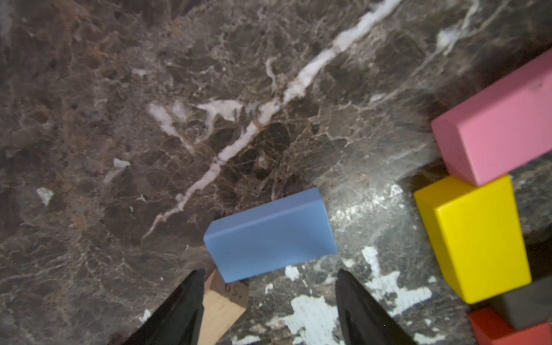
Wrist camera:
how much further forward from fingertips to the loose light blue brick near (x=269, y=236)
0.7 cm
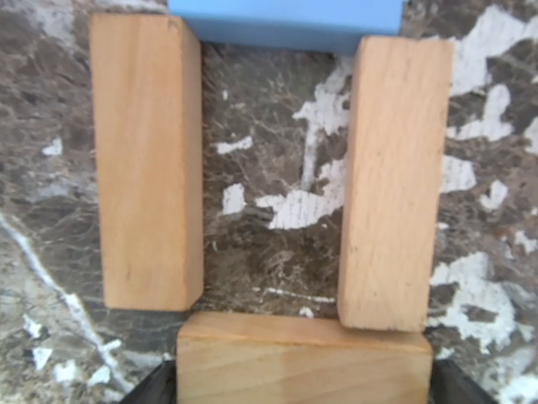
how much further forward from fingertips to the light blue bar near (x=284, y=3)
2.4 cm
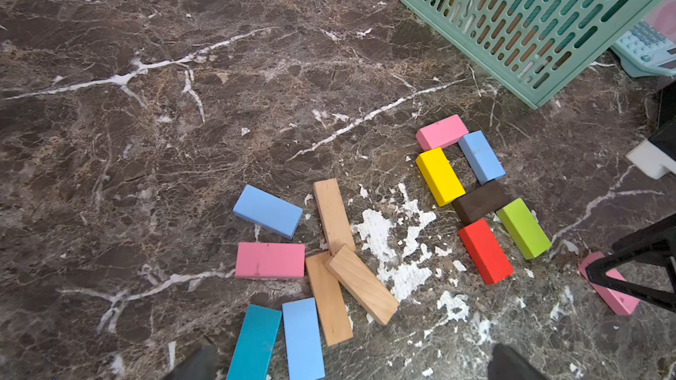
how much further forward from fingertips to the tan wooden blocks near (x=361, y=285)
13.8 cm
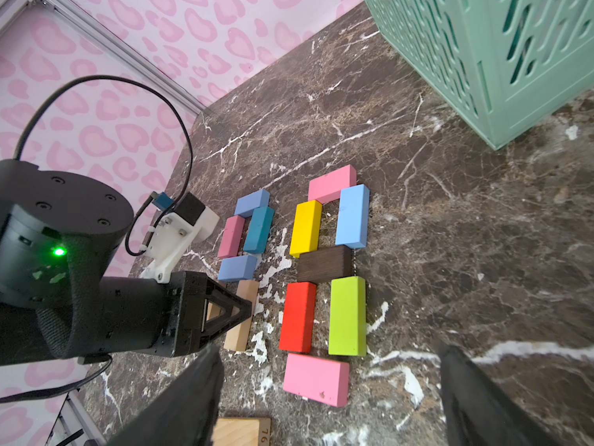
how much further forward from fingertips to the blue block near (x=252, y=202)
29.6 cm
